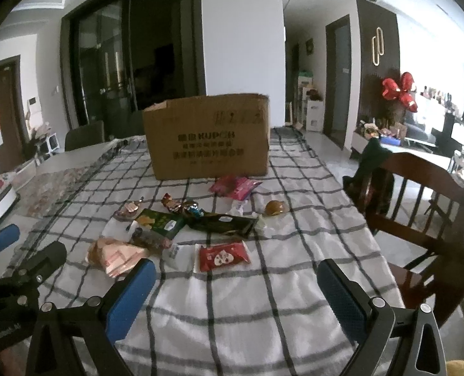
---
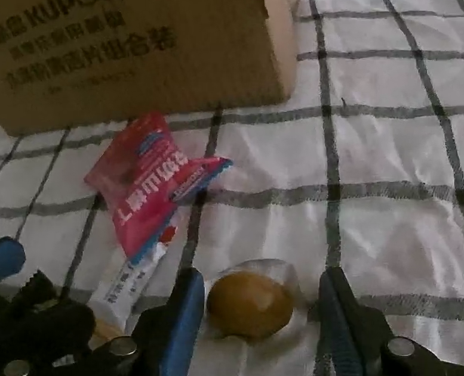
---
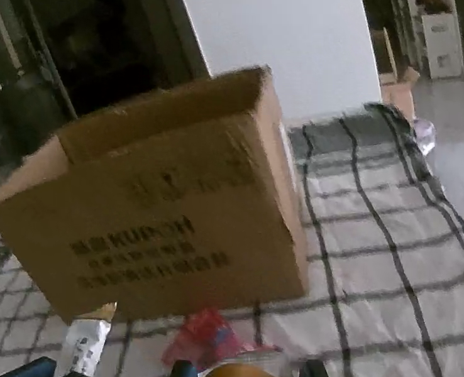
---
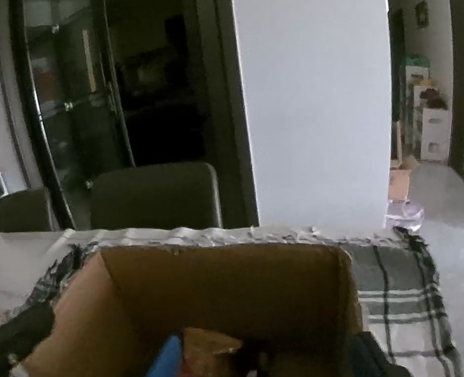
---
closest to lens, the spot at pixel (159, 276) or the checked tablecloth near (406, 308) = the spot at pixel (159, 276)
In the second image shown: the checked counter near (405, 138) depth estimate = 0.154 meters
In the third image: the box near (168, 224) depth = 0.258 meters
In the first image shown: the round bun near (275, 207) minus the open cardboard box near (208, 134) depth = -0.060 meters
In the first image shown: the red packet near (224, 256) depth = 0.204 meters
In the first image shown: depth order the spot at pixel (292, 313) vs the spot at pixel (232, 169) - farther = the spot at pixel (232, 169)
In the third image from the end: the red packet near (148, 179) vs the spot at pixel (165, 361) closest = the spot at pixel (165, 361)
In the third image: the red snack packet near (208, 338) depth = 0.252 meters
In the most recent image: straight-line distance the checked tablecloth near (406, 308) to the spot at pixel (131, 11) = 1.683 meters
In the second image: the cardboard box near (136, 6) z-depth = 0.152 meters
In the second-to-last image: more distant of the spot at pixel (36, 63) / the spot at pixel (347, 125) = the spot at pixel (36, 63)
